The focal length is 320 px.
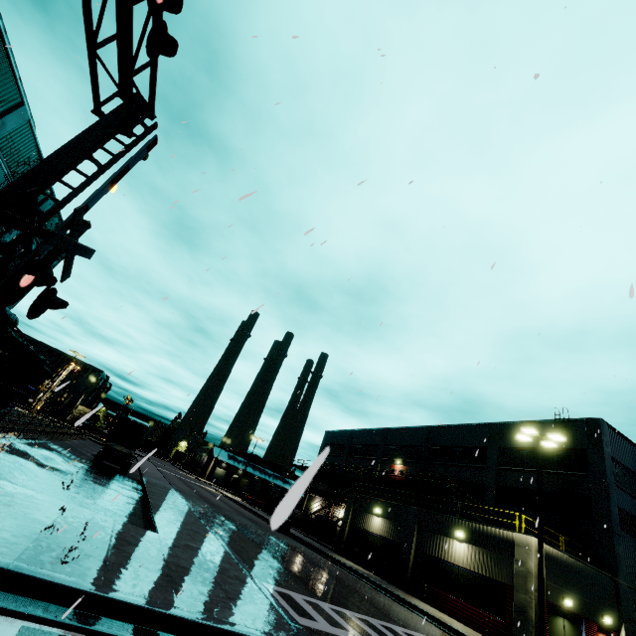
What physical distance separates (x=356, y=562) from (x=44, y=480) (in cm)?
2322

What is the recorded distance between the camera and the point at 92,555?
5.84 meters

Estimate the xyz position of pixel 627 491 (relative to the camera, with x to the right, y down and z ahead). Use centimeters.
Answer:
(2208, 1237, 2269)

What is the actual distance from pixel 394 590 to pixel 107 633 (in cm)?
2013

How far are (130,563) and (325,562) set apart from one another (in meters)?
18.9

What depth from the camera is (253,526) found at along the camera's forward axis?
24.8 meters

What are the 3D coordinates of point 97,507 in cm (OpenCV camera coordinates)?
(-807, 694, 1166)

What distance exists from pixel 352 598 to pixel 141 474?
781 inches

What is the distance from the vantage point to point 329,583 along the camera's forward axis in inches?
562

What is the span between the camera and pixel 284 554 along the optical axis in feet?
57.2

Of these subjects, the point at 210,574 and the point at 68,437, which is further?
the point at 68,437

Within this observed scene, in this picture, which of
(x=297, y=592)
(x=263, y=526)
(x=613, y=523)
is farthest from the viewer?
(x=263, y=526)

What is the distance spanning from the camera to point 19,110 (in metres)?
17.7

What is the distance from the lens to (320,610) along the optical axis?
9523 mm

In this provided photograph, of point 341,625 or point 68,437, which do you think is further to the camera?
point 68,437

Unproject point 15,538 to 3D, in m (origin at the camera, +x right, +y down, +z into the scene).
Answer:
(-4.97, 3.61, 5.22)

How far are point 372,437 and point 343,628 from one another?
38278 mm

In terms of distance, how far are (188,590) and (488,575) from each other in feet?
61.2

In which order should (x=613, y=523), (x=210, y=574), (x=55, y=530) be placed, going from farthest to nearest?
(x=613, y=523) → (x=210, y=574) → (x=55, y=530)

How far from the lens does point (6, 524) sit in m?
5.61

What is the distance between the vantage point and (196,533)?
11.6 m

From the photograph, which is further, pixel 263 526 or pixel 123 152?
pixel 263 526

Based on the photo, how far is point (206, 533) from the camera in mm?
12344
